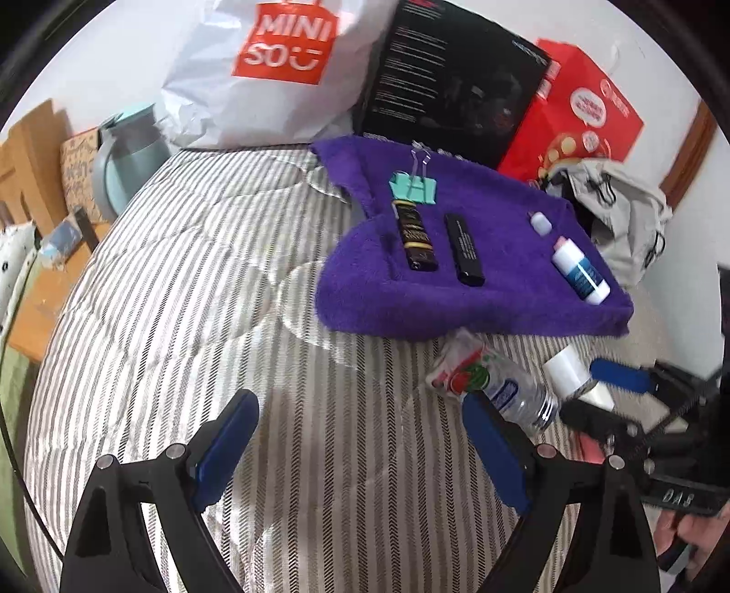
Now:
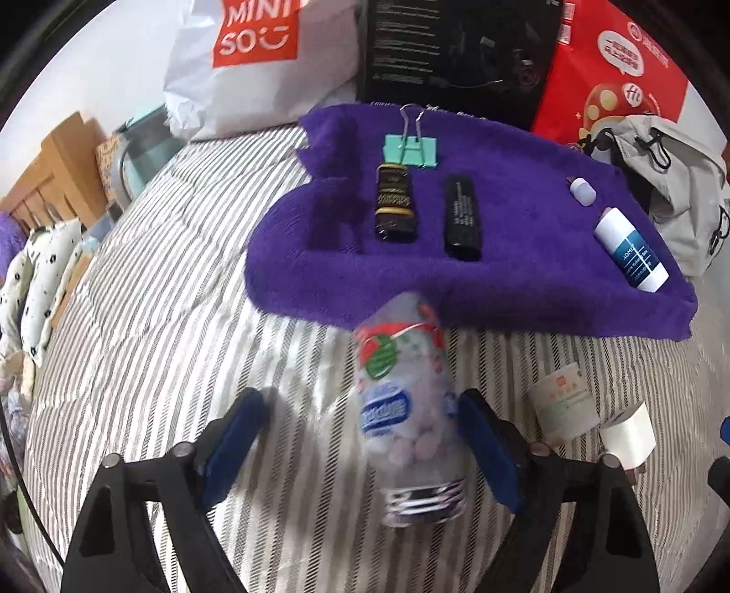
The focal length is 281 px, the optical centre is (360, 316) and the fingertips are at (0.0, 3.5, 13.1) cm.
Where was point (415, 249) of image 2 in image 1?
[438, 277]
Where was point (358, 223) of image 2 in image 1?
[393, 254]
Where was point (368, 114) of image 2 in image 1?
[376, 150]
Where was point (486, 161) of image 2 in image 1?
[469, 200]
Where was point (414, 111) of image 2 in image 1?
[422, 154]
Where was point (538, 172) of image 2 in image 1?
[508, 209]
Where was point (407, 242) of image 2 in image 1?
[431, 271]
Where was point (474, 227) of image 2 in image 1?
[477, 260]
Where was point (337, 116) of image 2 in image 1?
[354, 150]
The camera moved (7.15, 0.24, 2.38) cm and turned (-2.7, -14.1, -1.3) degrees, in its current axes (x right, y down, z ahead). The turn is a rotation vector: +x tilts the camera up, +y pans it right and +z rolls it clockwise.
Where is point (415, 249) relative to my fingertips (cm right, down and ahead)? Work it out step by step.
Match in image 1: (438, 277)
Lens distortion: small
With the camera's turn undone = (438, 277) rotated by (2.7, 14.1, 1.3) degrees = (522, 261)
Parallax in x = 522 − 415 = 107 px
Pixels from centre = 522 − 360 = 162 px
Depth = (focal length × move right − pixels from centre × move ahead) / parallax = (281 × 7.15 − 162 × 2.38) / 107 = (2009.15 − 385.56) / 107 = 1623.59 / 107 = 15.2 cm
Right of the camera ≈ 3.1 cm
Down from the camera ≈ -3.8 cm
Offset = (right, down, depth) − fingertips = (3.1, -3.8, 15.2) − (0.0, 3.5, 13.1) = (3.1, -7.3, 2.1) cm
If I closed now, would that point be between the fingertips? no
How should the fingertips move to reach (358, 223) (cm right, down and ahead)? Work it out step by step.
Match in image 1: (393, 254)
Lens distortion: small
With the camera's turn undone = (393, 254) rotated by (2.7, 14.1, 1.3) degrees = (469, 237)
Parallax in x = 469 − 358 = 111 px
Pixels from centre = 469 − 360 = 109 px
Depth = (focal length × move right − pixels from centre × move ahead) / parallax = (281 × 7.15 − 109 × 2.38) / 111 = (2009.15 − 259.42) / 111 = 1749.73 / 111 = 15.8 cm
Right of the camera ≈ -0.1 cm
Down from the camera ≈ -5.5 cm
Offset = (right, down, depth) − fingertips = (-0.1, -5.5, 15.8) − (0.0, 3.5, 13.1) = (-0.1, -9.0, 2.7) cm
If I closed now, would that point be between the fingertips? no
